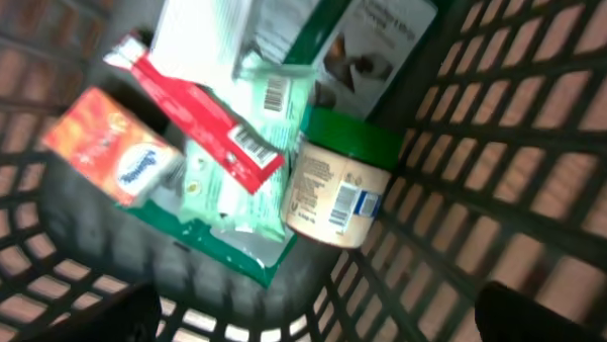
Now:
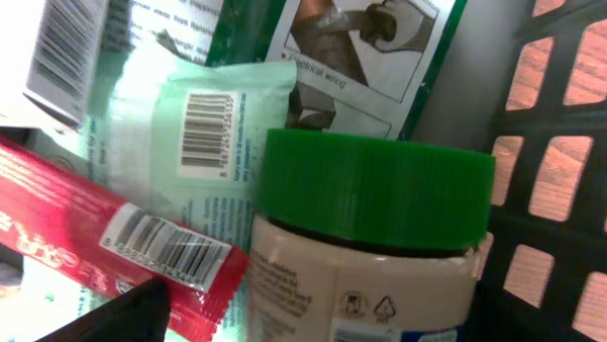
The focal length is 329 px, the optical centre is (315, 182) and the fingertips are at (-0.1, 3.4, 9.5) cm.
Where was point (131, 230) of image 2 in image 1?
[238, 135]
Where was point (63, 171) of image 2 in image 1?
[217, 104]
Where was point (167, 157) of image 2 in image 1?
[258, 104]
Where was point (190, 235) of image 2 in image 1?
[261, 142]
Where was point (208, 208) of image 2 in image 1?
[272, 130]
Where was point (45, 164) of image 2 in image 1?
[212, 100]
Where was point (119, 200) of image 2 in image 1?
[236, 121]
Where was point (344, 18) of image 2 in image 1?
[349, 59]
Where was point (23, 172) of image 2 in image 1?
[204, 101]
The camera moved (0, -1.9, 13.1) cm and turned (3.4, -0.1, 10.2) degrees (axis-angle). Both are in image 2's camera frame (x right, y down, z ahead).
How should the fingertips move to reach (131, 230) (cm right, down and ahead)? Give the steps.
Same point in image 1: (238, 135)
Lens distortion: small
Without the rotation = (238, 135) rotated by (-3.4, 0.1, -10.2) degrees = (234, 169)
Parallax in x = 234 - 131 = 103 px
Pixels from centre = 234 - 315 = -81 px
Depth = (focal length * move right - pixels from centre * move ahead) / parallax = (329 * 0 - (-81) * 13.1) / 103 = (0 - (-1061.1)) / 103 = 1061.1 / 103 = 10.3 cm
Right of the camera = (x - centre x) * depth / focal length = (131 - 315) * 10.3 / 329 = -5.8 cm
Down from the camera = (y - centre y) * depth / focal length = (230 - 182) * 10.3 / 329 = 1.5 cm
Offset = (right, down, depth) - fingertips = (-5.8, 1.5, 10.3) - (-0.1, 3.4, 9.5) = (-5.7, -1.9, 0.8) cm
Would the fingertips close on that exact spot? no
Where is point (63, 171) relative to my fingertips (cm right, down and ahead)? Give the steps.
Same point in image 1: (217, 104)
Lens distortion: small
Without the rotation = (217, 104) rotated by (-3.4, 0.1, -10.2) degrees = (208, 143)
Parallax in x = 208 - 63 = 145 px
Pixels from centre = 208 - 315 = -107 px
Depth = (focal length * move right - pixels from centre * move ahead) / parallax = (329 * 0 - (-107) * 13.1) / 145 = (0 - (-1401.7)) / 145 = 1401.7 / 145 = 9.7 cm
Right of the camera = (x - centre x) * depth / focal length = (63 - 315) * 9.7 / 329 = -7.4 cm
Down from the camera = (y - centre y) * depth / focal length = (171 - 182) * 9.7 / 329 = -0.3 cm
Offset = (right, down, depth) - fingertips = (-7.4, -0.3, 9.7) - (-0.1, 3.4, 9.5) = (-7.3, -3.7, 0.2) cm
Would the fingertips close on that exact spot? no
